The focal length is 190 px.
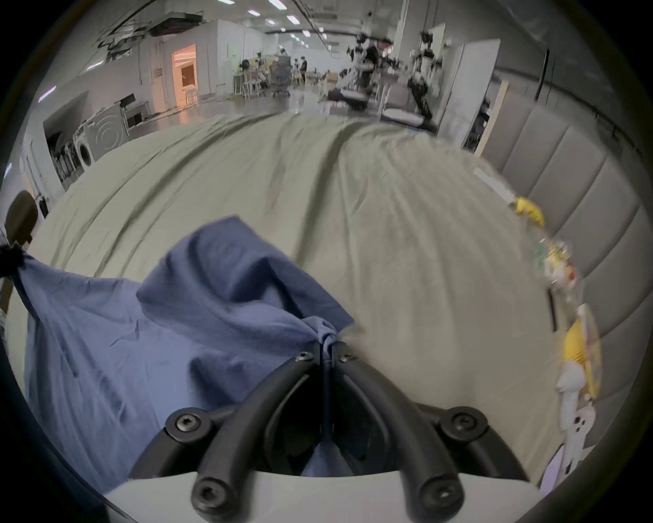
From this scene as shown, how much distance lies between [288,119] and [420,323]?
589mm

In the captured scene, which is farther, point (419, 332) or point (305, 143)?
point (305, 143)

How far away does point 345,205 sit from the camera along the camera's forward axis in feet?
0.743

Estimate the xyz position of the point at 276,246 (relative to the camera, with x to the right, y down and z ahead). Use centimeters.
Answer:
(-4.8, -1.5, 18.0)

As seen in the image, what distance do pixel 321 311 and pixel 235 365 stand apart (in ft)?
0.230

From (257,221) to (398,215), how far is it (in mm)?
169

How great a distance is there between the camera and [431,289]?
0.565 ft

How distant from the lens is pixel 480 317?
0.520 feet

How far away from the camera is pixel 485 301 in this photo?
170mm

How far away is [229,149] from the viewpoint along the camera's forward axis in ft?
1.001

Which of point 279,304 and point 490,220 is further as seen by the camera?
point 490,220

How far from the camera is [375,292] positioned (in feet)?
0.539

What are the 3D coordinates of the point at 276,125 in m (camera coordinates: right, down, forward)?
(-0.129, -0.348, 0.405)

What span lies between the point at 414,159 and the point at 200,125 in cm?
65.7

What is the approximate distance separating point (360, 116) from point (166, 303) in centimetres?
340.5

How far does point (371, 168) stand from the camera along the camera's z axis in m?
0.296

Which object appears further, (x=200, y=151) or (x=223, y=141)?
(x=223, y=141)

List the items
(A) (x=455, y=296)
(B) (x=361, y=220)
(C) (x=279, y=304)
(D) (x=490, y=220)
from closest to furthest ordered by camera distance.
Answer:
(C) (x=279, y=304) → (A) (x=455, y=296) → (B) (x=361, y=220) → (D) (x=490, y=220)

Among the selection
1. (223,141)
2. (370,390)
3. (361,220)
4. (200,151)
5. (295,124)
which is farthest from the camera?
(295,124)

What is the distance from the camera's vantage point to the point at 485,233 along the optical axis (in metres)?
0.243

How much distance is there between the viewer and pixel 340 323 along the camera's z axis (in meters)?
0.134

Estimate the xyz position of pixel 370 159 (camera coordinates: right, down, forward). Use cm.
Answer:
(8.0, -18.8, 31.8)
